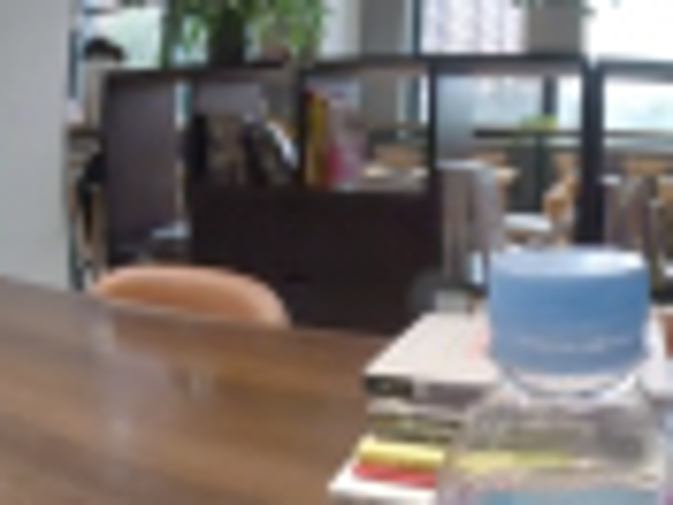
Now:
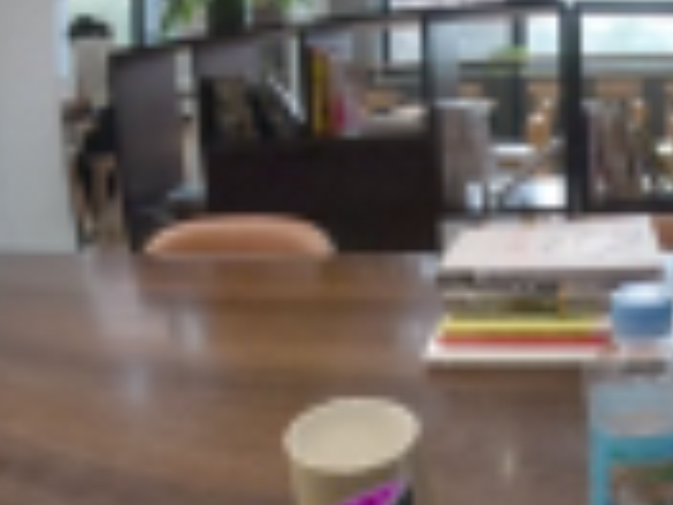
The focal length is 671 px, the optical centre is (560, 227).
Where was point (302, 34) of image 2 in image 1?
[302, 75]
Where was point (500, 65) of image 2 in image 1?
[528, 133]
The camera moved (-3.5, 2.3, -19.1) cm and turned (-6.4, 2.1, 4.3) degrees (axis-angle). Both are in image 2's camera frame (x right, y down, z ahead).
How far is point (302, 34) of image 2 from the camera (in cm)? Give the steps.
Same point in image 1: (302, 75)
Lens distortion: too large to triangulate
Depth by eye ≈ 173.1 cm
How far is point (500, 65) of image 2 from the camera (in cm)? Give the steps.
Same point in image 1: (528, 133)
Lens distortion: small
Without the rotation = (528, 133) rotated by (6.4, -2.1, -4.3) degrees = (492, 58)
Parallax in x = 492 - 500 = -8 px, too small to triangulate
Depth by eye ≈ 574.5 cm
